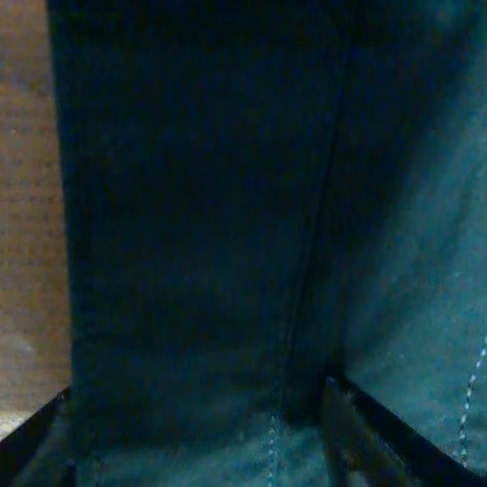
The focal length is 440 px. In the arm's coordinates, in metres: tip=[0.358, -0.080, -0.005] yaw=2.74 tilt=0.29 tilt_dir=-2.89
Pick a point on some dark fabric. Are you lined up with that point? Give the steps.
Dark fabric: at (351, 171)
Where the gripper would land: (205, 394)
Error right in the image ≈ 0.030 m
Error up in the image ≈ 0.049 m
Image right, in the arm's axes = (cos(yaw), sin(yaw)) = (cos(2.74), sin(2.74)) = (-0.920, 0.391)
Image up, in the arm's axes = (-sin(yaw), cos(yaw)) = (-0.391, -0.920)
Move = error right · image right + error up · image up = 0.030 · (-0.920, 0.391) + 0.049 · (-0.391, -0.920) = (-0.047, -0.033) m
New position = tip + move = (0.358, -0.080) + (-0.047, -0.033) = (0.311, -0.113) m
Length of the move = √((-0.047)² + (-0.033)²) = 0.057 m
Lined up (within 0.02 m)? 0.057 ≥ 0.02, so no
